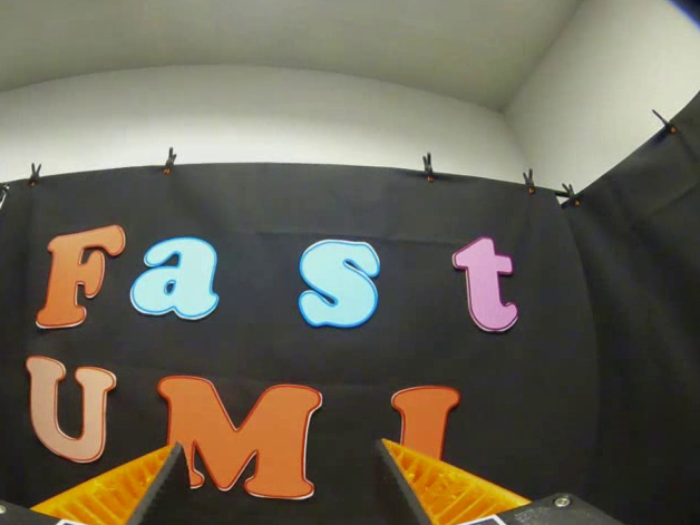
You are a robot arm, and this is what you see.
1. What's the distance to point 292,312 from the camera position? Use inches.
31.4 inches, roughly.
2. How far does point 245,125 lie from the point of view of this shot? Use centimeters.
191.3 centimeters or so.
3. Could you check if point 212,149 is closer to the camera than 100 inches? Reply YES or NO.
YES
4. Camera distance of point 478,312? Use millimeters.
About 854 millimeters.
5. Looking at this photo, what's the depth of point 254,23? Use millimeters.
1809 millimeters.
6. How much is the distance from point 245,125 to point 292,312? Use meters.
Estimated: 1.590 meters.
